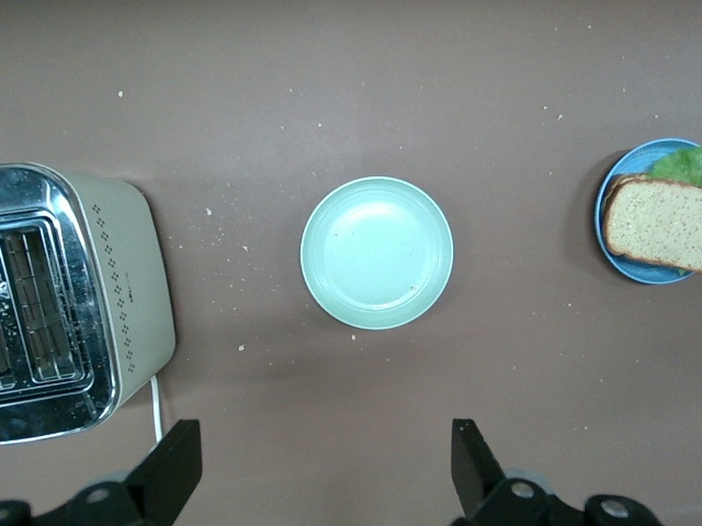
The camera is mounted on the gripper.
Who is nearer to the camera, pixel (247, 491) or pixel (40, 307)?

Pixel (40, 307) is the nearer one.

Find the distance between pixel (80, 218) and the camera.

37.3 centimetres.

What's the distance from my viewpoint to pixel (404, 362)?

I'd say 59.3 centimetres.

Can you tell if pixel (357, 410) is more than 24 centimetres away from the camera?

Yes

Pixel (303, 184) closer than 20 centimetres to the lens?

No

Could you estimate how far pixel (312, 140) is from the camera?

Around 55.1 centimetres.

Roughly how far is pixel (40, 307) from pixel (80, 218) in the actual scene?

Just about 9.9 centimetres.

